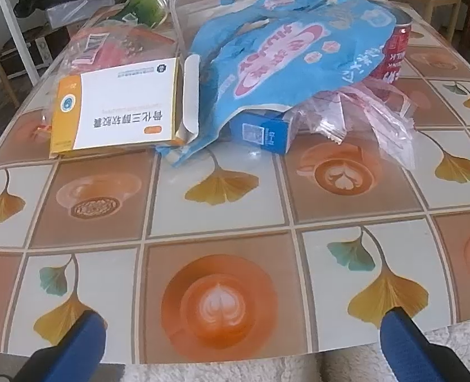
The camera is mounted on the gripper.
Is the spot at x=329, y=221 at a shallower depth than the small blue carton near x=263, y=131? yes
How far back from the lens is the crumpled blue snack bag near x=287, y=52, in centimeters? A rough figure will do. Depth: 23 centimeters.
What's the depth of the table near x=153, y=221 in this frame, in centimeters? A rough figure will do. 24 centimeters or so.
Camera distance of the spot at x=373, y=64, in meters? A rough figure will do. The camera is 0.20 meters from the spot at x=373, y=64.
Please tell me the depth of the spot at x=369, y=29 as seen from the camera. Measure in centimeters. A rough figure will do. 21 centimeters from the camera.
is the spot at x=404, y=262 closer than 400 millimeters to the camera yes
